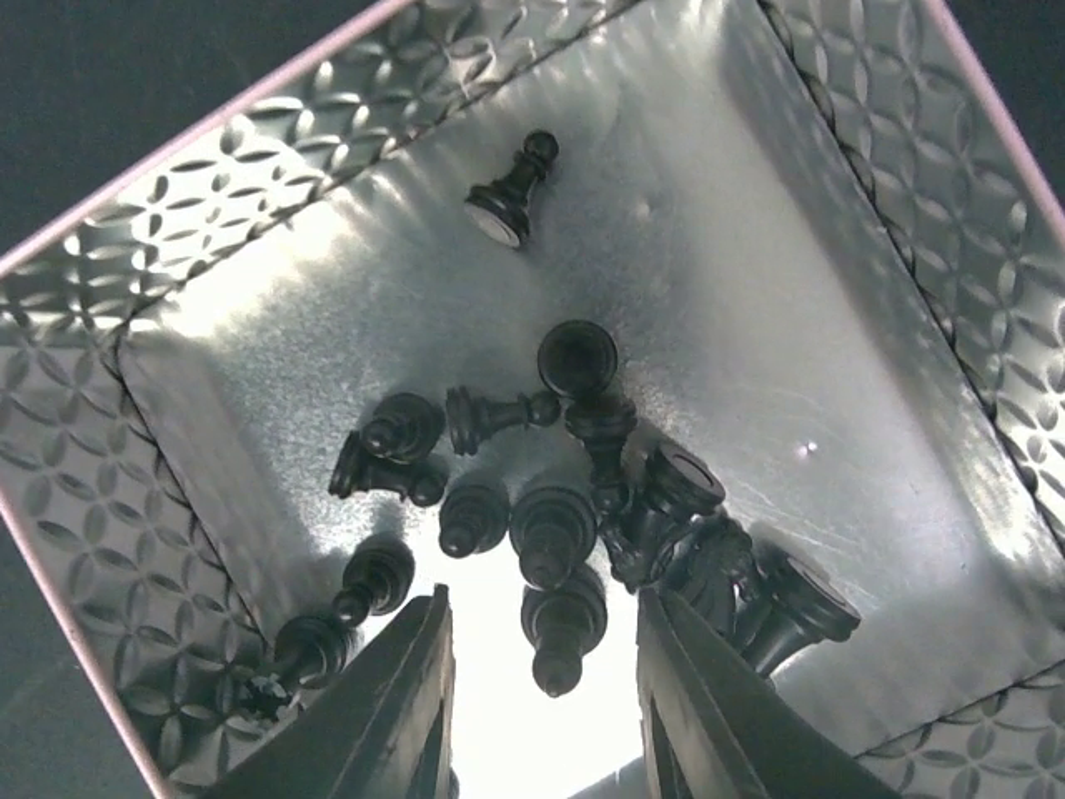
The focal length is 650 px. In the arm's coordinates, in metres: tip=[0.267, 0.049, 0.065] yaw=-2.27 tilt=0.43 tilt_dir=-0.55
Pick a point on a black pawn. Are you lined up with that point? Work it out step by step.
Black pawn: pixel (475, 416)
Where the gripper would land: (555, 562)
Offset right in the image ≈ -0.017 m
Offset up in the image ≈ 0.028 m
Image right, in the arm's axes = (cos(yaw), sin(yaw)) = (cos(-2.27), sin(-2.27)) = (-0.644, -0.765)
Image up, in the arm's axes = (-sin(yaw), cos(yaw)) = (0.765, -0.644)
Move = offset right · image right + offset up · image up = -0.017 · (-0.644, -0.765) + 0.028 · (0.765, -0.644) = (0.032, -0.005) m
Goal = tip + move = (0.267, 0.049) + (0.032, -0.005) = (0.299, 0.044) m
Length of the move = √(0.032² + (-0.005)²) = 0.032 m
Lined up (within 0.02 m)? 0.032 ≥ 0.02, so no
